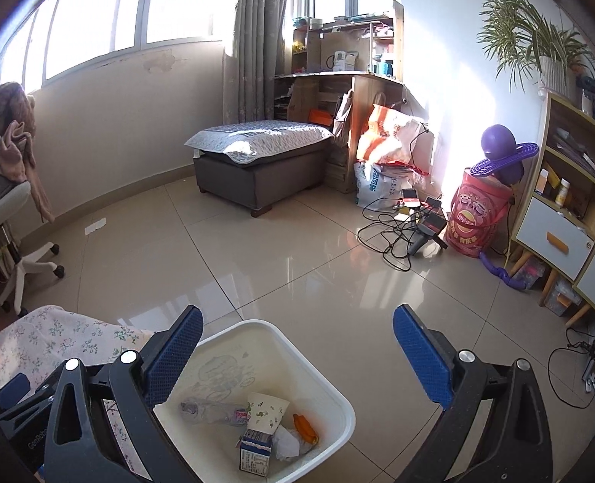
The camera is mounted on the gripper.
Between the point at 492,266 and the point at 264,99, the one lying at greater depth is the point at 264,99.
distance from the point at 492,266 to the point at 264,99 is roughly 169.3 centimeters
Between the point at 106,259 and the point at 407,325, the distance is 117.3 centimeters.
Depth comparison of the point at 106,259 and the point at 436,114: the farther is the point at 436,114.
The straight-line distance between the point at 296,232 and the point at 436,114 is 95.8 centimeters.
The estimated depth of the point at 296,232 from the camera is 98.7 centimeters.
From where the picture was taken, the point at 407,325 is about 9.1 centimeters away.
